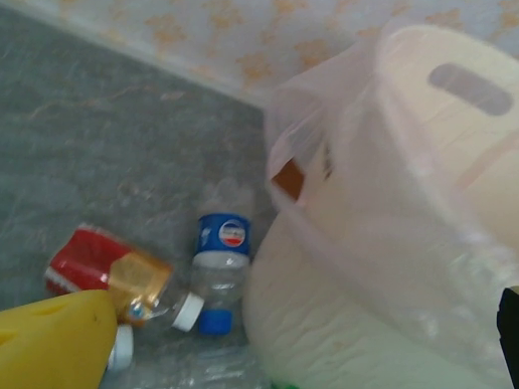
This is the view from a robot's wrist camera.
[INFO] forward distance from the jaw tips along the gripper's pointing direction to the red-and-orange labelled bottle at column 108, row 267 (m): 0.19
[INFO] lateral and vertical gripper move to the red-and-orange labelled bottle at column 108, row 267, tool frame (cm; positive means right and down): (-16, 15)
